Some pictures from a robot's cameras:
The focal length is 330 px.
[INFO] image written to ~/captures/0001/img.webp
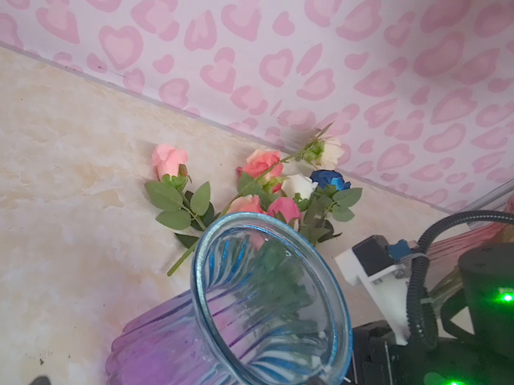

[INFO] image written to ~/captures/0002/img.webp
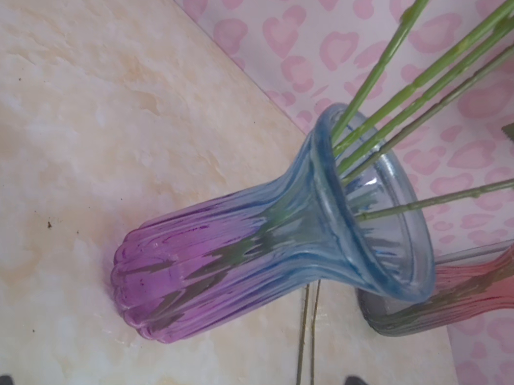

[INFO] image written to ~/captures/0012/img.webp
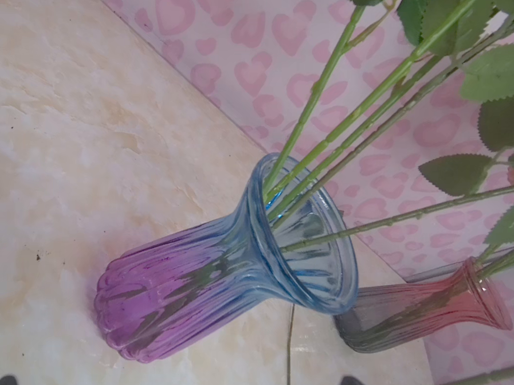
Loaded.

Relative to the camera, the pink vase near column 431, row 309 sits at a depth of 57.1 cm.
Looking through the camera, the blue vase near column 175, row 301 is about 24.2 cm away.
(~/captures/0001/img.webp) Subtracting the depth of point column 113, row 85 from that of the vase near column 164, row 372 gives -33.6 cm.
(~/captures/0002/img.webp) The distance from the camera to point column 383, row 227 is 21.8 cm.
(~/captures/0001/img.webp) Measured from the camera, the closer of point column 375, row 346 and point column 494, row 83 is point column 375, row 346.
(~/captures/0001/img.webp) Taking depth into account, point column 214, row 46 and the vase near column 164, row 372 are 48.6 cm apart.
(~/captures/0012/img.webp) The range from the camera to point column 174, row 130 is 51.8 cm.
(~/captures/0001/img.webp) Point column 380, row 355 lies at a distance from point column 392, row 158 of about 57.1 cm.
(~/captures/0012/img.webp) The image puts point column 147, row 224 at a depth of 39.5 cm.
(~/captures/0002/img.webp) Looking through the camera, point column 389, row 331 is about 60.2 cm away.
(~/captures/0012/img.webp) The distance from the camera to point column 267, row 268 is 18.6 cm.
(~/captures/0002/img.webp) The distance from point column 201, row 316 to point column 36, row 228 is 15.3 cm.
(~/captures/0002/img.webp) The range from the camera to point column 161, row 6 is 49.5 cm.
